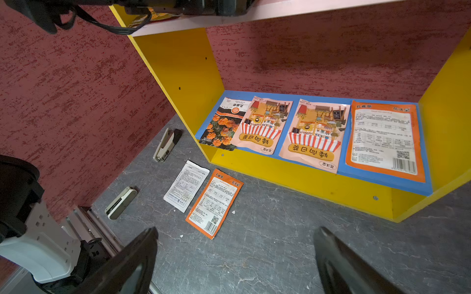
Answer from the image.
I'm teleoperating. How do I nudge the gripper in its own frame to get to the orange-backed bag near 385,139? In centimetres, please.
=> Measured from the fingertips in the gripper frame, the orange-backed bag near 385,139 lies 29.6 cm to the right, 4.8 cm down and 23.1 cm forward.
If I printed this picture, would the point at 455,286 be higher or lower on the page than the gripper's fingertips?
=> In the picture, the point at 455,286 appears lower than the gripper's fingertips.
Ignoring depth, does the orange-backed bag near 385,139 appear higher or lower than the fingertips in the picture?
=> In the picture, the orange-backed bag near 385,139 appears higher than the fingertips.
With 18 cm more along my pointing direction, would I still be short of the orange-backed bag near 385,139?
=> yes
